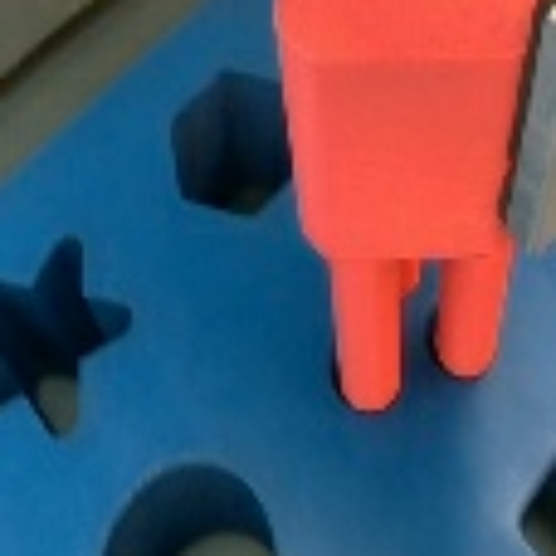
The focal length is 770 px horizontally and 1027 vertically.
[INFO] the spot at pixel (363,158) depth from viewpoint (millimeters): 131
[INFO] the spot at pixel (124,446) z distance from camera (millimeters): 201
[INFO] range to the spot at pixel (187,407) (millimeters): 203
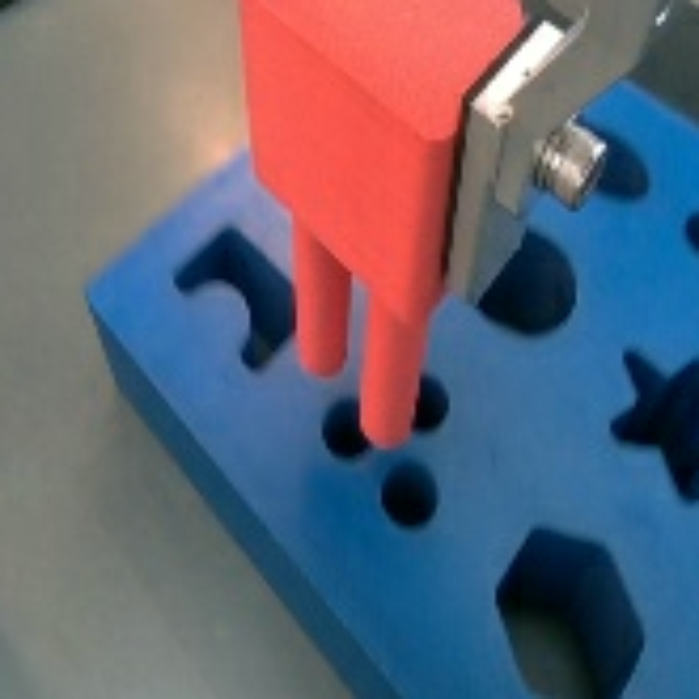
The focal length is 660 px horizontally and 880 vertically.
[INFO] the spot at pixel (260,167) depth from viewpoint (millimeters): 148
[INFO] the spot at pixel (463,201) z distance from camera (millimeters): 119
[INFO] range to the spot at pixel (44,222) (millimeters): 328
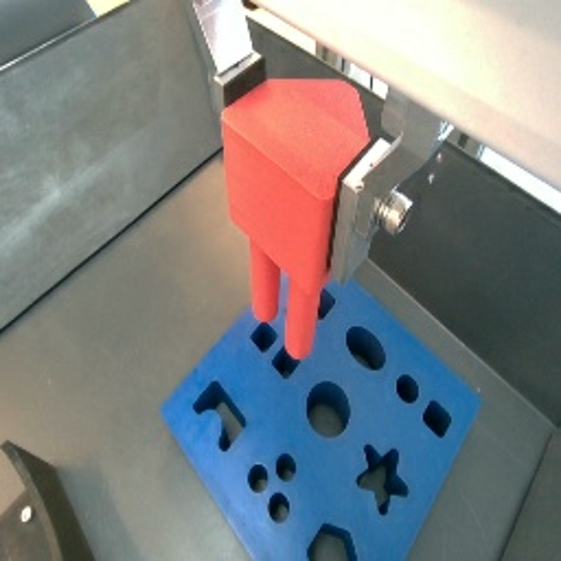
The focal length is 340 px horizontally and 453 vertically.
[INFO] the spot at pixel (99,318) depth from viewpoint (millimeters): 441
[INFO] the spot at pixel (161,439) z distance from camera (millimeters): 374
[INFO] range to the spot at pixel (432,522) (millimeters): 334
